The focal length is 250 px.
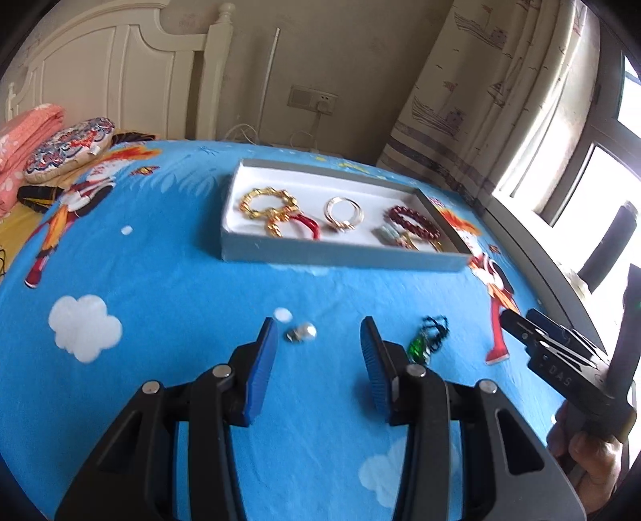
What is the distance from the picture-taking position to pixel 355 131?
87.8 centimetres

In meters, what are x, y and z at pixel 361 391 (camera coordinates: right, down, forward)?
(0.029, 0.090, 0.156)

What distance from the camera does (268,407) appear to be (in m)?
0.134

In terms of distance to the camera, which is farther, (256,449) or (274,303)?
(274,303)

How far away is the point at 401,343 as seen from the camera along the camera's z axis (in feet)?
0.636

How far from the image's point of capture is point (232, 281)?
0.197 meters

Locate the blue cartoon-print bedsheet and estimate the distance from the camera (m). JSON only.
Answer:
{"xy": [180, 304], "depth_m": 0.168}

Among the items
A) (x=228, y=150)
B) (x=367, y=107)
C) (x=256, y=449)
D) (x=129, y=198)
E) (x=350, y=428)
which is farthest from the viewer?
(x=367, y=107)

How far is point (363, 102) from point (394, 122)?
154 mm

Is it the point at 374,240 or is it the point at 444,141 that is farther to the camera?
the point at 444,141

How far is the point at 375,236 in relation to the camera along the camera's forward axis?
293mm

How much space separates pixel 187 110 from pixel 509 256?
108.7cm

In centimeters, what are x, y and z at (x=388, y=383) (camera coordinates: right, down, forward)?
(2.2, 3.8, 7.1)

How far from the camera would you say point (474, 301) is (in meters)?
0.260

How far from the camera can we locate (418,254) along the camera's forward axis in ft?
0.803

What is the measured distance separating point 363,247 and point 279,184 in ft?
0.547

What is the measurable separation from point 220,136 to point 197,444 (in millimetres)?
1011

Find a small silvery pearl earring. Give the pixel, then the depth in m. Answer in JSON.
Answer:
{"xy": [301, 332], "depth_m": 0.171}

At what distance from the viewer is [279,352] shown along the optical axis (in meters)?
0.164
